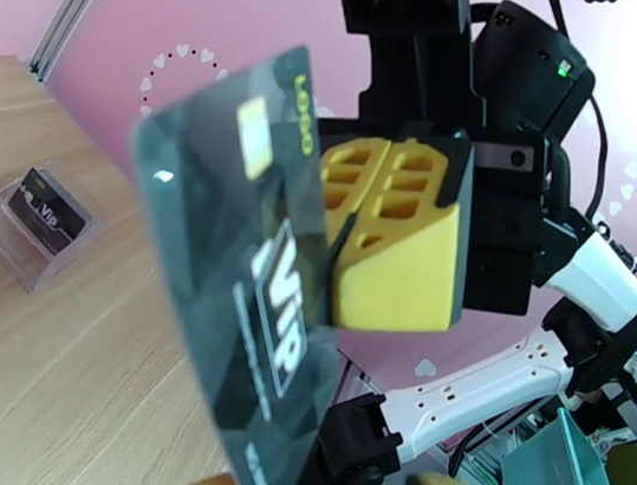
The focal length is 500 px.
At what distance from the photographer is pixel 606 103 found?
2.027ft

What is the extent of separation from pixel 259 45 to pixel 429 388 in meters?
0.534

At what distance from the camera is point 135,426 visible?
42.6cm

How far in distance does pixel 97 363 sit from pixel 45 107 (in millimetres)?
459

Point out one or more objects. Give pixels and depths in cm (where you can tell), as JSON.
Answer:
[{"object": "credit card", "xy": [246, 271], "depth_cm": 7.4}, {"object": "clear plastic box", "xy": [17, 244]}]

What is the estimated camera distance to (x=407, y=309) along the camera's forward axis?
0.395 feet

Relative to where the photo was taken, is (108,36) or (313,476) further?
(108,36)

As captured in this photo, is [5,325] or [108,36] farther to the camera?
[108,36]

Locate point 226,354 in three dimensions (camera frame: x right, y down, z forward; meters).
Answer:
(-0.013, 0.016, 0.069)

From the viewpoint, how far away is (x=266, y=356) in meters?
0.081

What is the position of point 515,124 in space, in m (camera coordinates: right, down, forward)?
(0.093, -0.056, 0.217)

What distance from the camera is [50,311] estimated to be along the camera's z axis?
447 mm

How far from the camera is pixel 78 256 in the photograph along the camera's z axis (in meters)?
0.533

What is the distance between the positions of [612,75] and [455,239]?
67.2 centimetres

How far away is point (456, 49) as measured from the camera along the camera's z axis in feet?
0.545

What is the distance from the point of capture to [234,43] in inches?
27.87

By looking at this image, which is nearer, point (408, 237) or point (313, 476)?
point (408, 237)

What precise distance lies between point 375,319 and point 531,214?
8.7 centimetres
